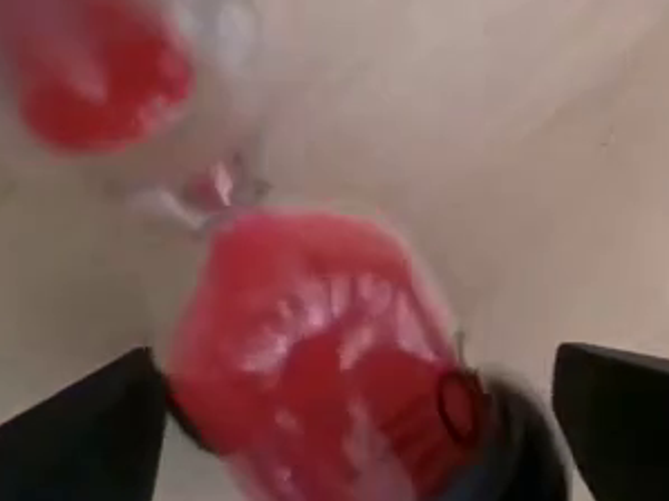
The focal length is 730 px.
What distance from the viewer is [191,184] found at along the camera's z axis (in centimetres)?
10.5

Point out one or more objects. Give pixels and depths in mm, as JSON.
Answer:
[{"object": "red plug", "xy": [316, 383], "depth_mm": 87}]

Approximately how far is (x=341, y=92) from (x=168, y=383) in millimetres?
49

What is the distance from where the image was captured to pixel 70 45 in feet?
0.272

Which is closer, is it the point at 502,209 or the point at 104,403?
the point at 104,403

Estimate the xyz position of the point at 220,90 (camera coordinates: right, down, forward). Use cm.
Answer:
(-1.7, -2.3, 10.4)

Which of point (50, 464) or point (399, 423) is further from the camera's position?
point (399, 423)

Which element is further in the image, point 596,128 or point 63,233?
point 596,128

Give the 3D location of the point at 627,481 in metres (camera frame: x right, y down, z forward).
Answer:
(0.036, 0.028, 0.090)

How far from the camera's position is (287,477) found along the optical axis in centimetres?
8.8

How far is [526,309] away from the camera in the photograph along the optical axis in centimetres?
12.9

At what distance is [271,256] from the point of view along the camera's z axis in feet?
0.292

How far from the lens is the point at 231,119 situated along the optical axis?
106mm

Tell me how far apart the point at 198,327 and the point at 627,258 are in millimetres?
82

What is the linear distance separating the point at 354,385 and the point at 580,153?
0.063 metres

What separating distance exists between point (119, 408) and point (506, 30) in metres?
0.081

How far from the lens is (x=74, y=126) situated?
86 mm

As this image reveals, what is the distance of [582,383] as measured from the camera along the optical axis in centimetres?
10.0
